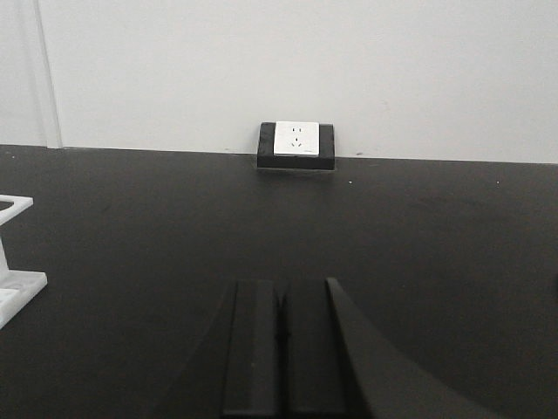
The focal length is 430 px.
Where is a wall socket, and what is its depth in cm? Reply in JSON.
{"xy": [297, 139], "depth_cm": 78.9}
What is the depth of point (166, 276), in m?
0.436
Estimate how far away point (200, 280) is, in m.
0.429
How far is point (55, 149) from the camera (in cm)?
78.4
